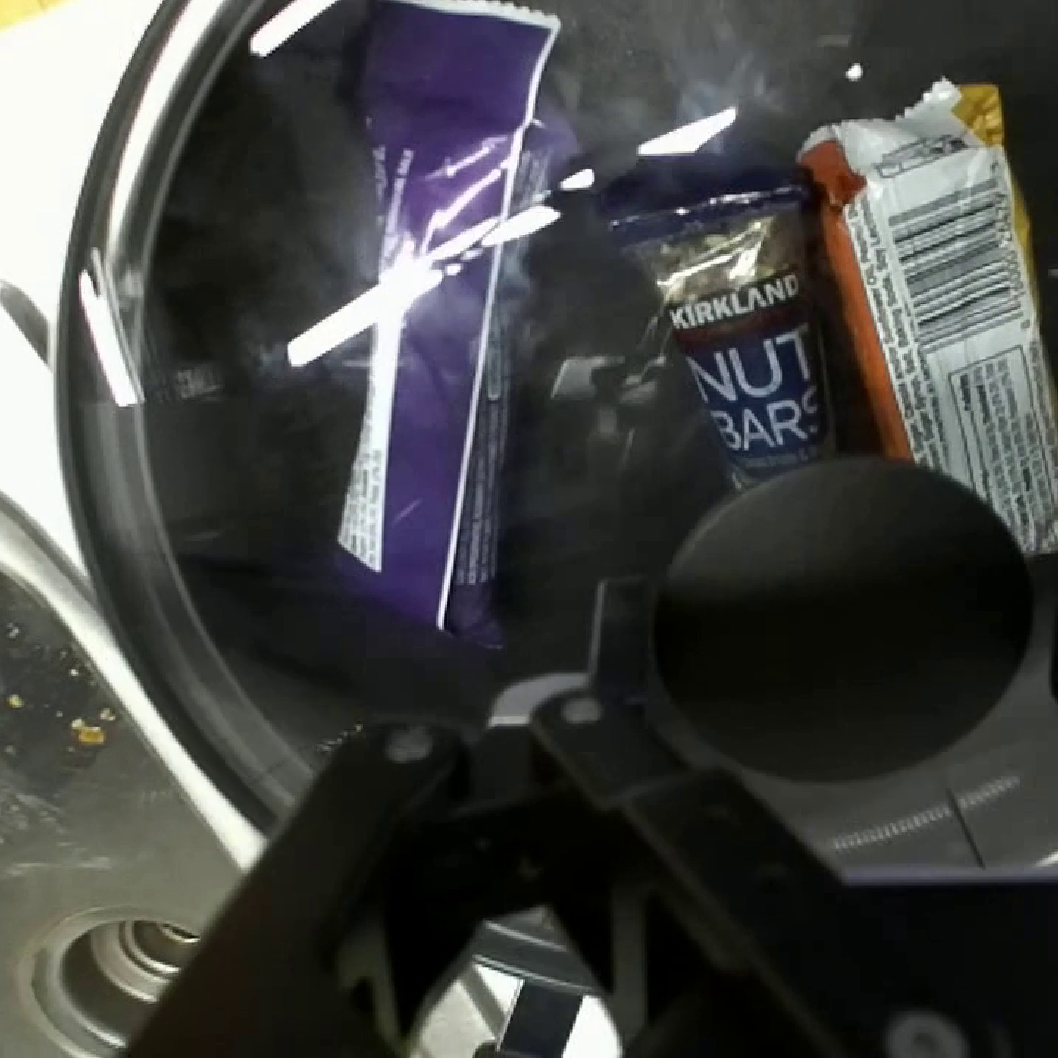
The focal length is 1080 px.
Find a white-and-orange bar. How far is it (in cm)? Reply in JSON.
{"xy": [949, 296], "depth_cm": 22.8}
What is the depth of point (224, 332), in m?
0.233
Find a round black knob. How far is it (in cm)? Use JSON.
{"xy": [844, 617], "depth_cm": 16.3}
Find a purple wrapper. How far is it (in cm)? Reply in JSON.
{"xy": [435, 324], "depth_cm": 23.4}
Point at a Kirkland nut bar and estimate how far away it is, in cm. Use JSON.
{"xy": [744, 353], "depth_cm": 24.0}
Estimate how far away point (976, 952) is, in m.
0.089
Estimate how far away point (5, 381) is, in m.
0.263
